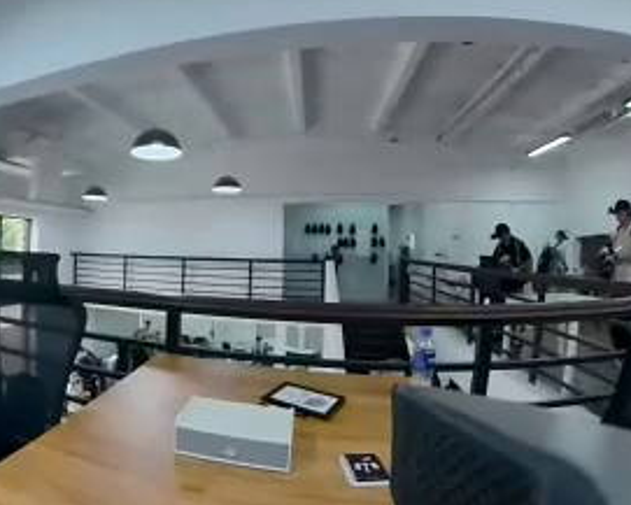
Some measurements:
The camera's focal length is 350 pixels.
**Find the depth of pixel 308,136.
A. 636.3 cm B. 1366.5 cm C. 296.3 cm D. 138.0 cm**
A. 636.3 cm

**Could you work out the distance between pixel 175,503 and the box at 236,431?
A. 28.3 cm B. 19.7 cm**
B. 19.7 cm

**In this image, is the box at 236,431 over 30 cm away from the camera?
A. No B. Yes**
B. Yes

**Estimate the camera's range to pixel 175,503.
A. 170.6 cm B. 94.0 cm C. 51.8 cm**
C. 51.8 cm

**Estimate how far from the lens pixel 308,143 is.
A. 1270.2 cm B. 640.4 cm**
B. 640.4 cm

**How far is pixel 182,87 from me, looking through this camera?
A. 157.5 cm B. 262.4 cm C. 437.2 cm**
C. 437.2 cm

